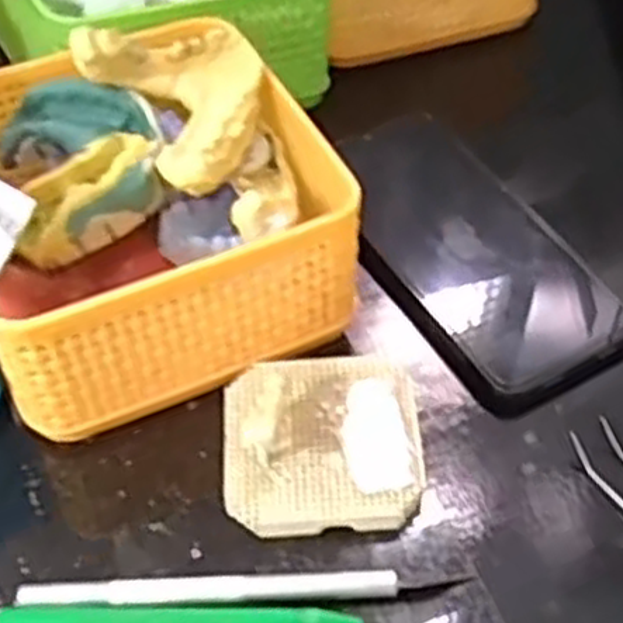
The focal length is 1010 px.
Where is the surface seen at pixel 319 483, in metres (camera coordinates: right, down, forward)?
(0.003, 0.057, 0.332)

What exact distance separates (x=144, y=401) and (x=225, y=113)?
10.9 centimetres

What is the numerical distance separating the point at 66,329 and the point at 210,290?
0.154 feet

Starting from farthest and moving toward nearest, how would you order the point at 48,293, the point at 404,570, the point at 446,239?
the point at 446,239 → the point at 48,293 → the point at 404,570

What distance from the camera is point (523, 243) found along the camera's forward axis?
16.93 inches

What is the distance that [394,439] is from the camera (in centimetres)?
33.7

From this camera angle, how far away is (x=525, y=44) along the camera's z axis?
0.570m

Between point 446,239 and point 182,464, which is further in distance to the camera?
point 446,239

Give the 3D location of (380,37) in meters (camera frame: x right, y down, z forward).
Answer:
(0.036, -0.140, 0.521)

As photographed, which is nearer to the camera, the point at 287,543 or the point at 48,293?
the point at 287,543

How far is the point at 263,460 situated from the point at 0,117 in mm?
172

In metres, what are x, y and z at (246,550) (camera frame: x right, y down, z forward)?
(-0.021, 0.078, 0.325)

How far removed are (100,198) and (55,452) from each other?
8.9 cm

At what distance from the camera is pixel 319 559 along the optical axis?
32.3 cm

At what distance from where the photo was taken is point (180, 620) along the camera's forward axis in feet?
1.007

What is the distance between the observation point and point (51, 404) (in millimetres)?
338

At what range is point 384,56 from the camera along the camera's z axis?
1.743 ft

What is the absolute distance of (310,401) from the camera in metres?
0.354

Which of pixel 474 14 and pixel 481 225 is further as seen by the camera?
pixel 474 14

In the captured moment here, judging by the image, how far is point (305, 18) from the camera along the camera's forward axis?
0.453 meters

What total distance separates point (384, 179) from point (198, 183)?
12.1 centimetres

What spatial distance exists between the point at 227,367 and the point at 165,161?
75 mm

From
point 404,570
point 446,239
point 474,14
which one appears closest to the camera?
point 404,570
